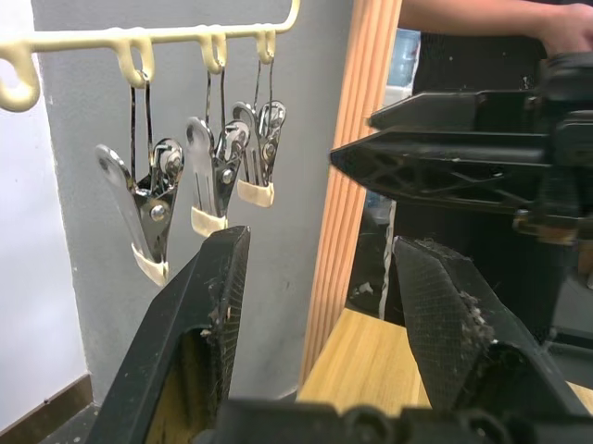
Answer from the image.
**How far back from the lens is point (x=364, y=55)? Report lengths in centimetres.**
37.3

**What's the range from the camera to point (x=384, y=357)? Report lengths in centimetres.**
43.7

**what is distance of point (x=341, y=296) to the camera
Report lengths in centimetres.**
52.5

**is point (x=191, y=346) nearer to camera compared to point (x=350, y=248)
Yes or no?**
Yes.

